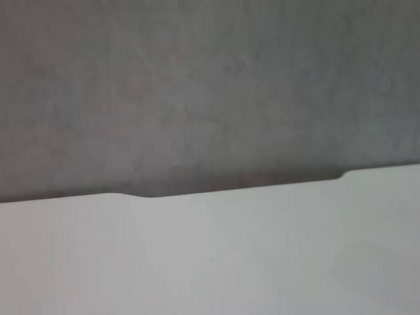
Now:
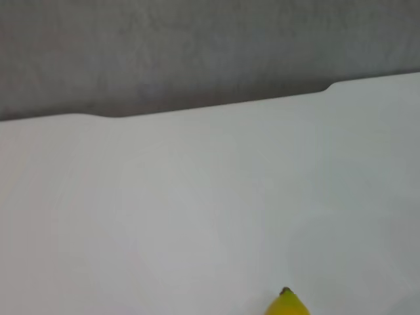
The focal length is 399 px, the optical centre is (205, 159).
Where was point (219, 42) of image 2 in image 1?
[245, 133]
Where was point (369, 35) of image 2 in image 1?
[377, 130]
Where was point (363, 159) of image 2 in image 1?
[381, 244]
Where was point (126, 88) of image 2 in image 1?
[160, 171]
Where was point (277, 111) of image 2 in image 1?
[297, 196]
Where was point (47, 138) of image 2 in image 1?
[89, 215]
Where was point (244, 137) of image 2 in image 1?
[268, 218]
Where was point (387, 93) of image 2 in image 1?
[397, 182]
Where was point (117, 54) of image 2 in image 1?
[156, 141]
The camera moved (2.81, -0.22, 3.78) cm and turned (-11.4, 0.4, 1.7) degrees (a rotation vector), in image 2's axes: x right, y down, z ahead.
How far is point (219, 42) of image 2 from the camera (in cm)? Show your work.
Match in image 1: (245, 133)
Lens distortion: small
Corrected for the turn = (245, 133) rotated by (11.4, -0.4, -1.7) degrees = (241, 50)
Parallax in x = 241 - 219 = 22 px
Pixels from centre = 241 - 205 = 36 px
Depth = (focal length × move right - pixels from centre × move ahead) / parallax = (399 × 2.81 - 36 × 3.78) / 22 = (1121.19 - 136.08) / 22 = 985.11 / 22 = 44.8 cm
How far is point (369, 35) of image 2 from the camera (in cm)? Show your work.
Match in image 1: (377, 130)
Lens distortion: small
Corrected for the turn = (377, 130) rotated by (11.4, -0.4, -1.7) degrees = (378, 43)
Parallax in x = 378 - 369 = 9 px, too small to triangulate
Depth by eye ≈ 50.2 cm
